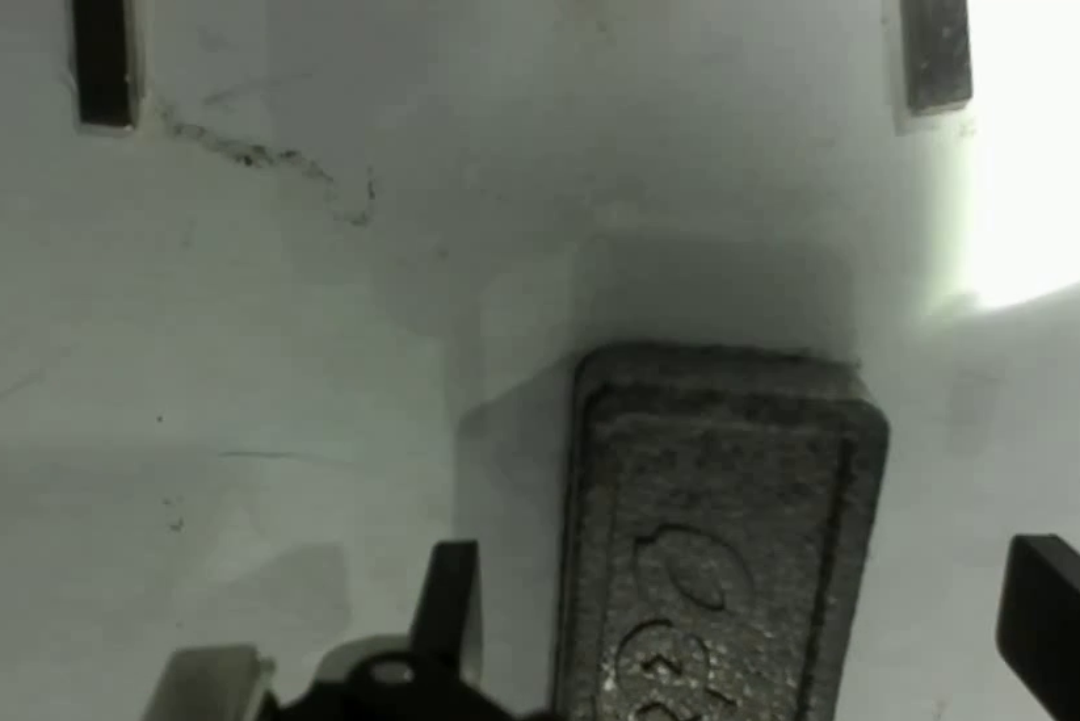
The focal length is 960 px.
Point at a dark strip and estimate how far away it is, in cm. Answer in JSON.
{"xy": [105, 63], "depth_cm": 17.0}
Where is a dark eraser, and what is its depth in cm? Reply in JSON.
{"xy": [725, 511], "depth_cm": 15.0}
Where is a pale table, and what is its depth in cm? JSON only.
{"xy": [63, 394], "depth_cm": 19.0}
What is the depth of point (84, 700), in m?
0.211
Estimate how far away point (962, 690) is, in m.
0.192
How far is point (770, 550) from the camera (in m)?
0.152
